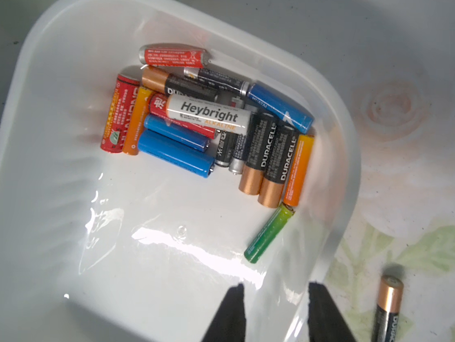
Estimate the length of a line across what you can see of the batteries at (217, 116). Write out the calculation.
Physical size: about 4.9 cm
Edge pixels: (166, 104), (248, 123)
Size in the image = sqrt((248 - 166)^2 + (123 - 104)^2) = 84 px
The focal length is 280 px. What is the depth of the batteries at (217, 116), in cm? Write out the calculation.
Distance = focal length * physical size / size in the image = 280 * 4.9 / 84 = 16.3 cm
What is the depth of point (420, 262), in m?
0.183
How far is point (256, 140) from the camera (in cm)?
17.3
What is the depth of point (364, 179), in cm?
18.2
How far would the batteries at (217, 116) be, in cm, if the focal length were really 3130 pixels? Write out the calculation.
Distance = focal length * physical size / size in the image = 3130 * 4.9 / 84 = 182.6 cm
